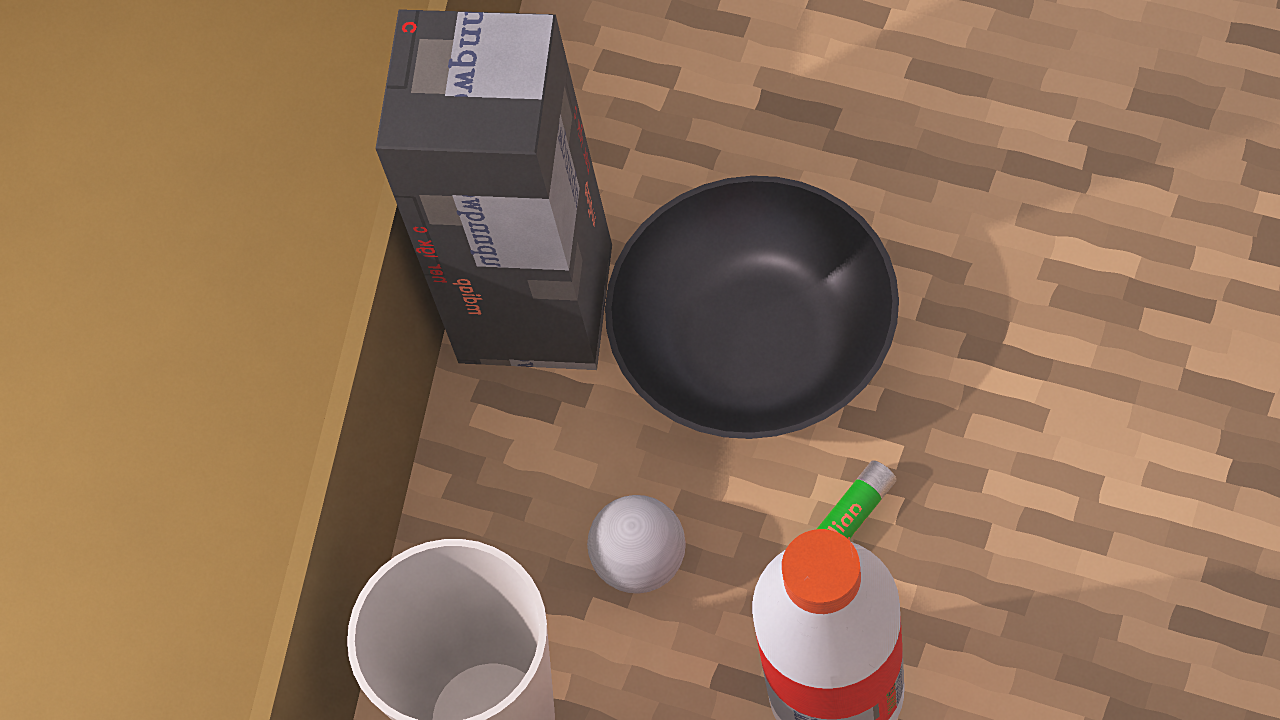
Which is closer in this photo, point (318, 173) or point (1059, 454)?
point (1059, 454)

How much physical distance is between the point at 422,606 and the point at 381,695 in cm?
5.0

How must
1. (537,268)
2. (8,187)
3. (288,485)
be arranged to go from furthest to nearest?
1. (8,187)
2. (288,485)
3. (537,268)

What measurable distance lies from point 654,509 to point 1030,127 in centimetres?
27.0

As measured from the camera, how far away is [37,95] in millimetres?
1339

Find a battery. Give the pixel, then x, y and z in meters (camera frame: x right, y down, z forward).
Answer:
(860, 500), at (0.097, 0.062, 1.188)

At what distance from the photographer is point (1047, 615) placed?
117.1cm

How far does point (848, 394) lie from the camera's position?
1.19 metres

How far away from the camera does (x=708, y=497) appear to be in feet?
3.98

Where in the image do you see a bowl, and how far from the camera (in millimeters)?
[751, 307], 1246 millimeters

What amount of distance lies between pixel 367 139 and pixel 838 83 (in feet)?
0.75

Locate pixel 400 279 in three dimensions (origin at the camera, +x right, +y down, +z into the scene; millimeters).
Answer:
(-104, -35, 1175)

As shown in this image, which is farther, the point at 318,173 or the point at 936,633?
the point at 318,173

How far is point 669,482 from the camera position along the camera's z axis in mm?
1217

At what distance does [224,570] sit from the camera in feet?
4.00

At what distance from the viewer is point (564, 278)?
116.2 centimetres

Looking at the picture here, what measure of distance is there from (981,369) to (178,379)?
0.37 m

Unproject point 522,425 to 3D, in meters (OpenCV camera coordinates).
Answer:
(-0.054, 0.030, 1.237)

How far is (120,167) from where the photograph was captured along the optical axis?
4.317 ft
